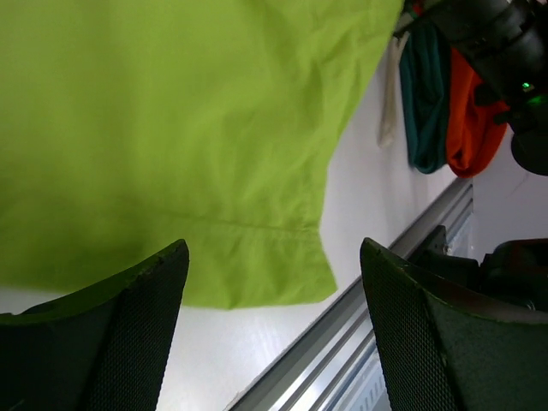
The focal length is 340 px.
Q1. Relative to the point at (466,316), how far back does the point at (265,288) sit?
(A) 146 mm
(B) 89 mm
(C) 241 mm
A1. (A) 146 mm

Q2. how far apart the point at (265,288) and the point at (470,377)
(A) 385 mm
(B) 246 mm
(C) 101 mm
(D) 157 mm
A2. (D) 157 mm

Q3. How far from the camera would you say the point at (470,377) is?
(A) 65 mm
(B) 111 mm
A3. (A) 65 mm

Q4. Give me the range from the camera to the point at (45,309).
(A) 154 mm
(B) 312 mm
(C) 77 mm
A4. (C) 77 mm

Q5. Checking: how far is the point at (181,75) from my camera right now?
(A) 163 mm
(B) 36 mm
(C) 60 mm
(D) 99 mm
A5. (A) 163 mm

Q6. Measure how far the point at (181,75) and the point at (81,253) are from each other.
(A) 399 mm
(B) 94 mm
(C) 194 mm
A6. (B) 94 mm

